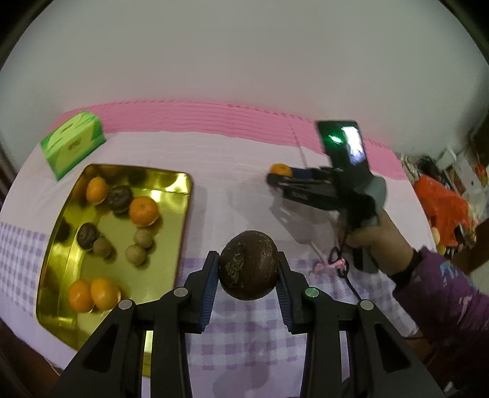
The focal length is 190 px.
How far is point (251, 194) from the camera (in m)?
0.29
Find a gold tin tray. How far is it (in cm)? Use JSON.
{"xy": [168, 194], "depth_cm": 26.0}
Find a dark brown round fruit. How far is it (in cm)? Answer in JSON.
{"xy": [248, 261], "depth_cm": 9.9}
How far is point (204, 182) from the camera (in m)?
0.29
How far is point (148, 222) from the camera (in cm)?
21.1
